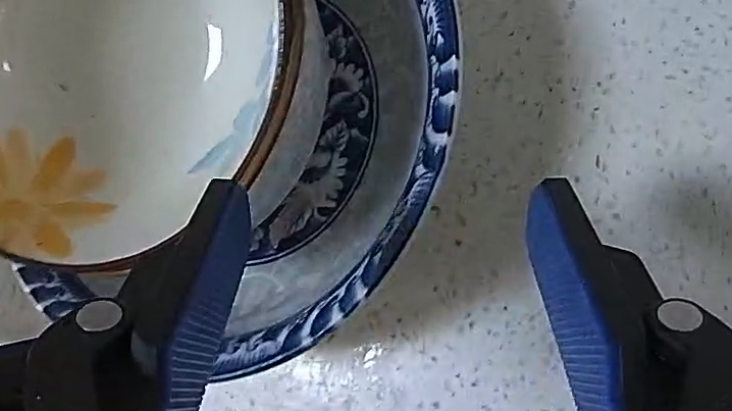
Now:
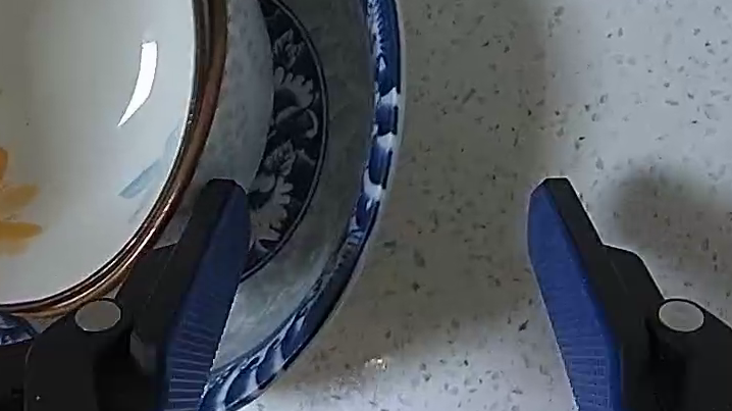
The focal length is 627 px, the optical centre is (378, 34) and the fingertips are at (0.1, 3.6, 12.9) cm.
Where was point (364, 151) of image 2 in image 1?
[419, 121]
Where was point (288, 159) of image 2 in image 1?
[342, 137]
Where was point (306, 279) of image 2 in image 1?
[365, 238]
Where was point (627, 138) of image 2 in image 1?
[635, 107]
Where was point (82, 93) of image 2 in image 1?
[148, 86]
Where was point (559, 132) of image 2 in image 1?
[577, 104]
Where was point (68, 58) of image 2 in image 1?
[136, 52]
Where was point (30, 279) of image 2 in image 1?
[107, 249]
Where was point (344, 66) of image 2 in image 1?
[392, 54]
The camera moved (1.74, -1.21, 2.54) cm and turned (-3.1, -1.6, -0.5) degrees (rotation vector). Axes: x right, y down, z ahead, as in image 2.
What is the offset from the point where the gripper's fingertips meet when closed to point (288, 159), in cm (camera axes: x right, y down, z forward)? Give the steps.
Match in image 1: (342, 137)
Lens distortion: small
Without the rotation = (342, 137) rotated by (3.1, 1.6, 0.5) degrees = (359, 102)
Disparity in x = 359 - 288 = 71 px
Pixels from centre = 359 - 378 = -19 px
Depth = (focal length × move right - pixels from centre × move ahead) / disparity = (627 × 1.74 - (-19) × 2.54) / 71 = (1090.98 - (-48.26)) / 71 = 1139.24 / 71 = 16.0 cm
Right of the camera = (x - centre x) × depth / focal length = (288 - 378) × 16.0 / 627 = -2.3 cm
Down from the camera = (y - centre y) × depth / focal length = (159 - 34) × 16.0 / 627 = 3.2 cm
Offset = (right, down, depth) - fingertips = (-2.3, 3.2, 16.0) - (0.1, 3.6, 12.9) = (-2.4, -0.4, 3.1) cm
Between the fingers? no
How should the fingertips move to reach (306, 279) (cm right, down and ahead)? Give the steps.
Match in image 1: (365, 238)
Lens distortion: too large to triangulate
Depth by eye ≈ 14.4 cm
Right of the camera ≈ -1.8 cm
Down from the camera ≈ 6.0 cm
Offset = (right, down, depth) - fingertips = (-1.8, 6.0, 14.4) - (0.1, 3.6, 12.9) = (-1.9, 2.4, 1.5) cm
Between the fingers? no
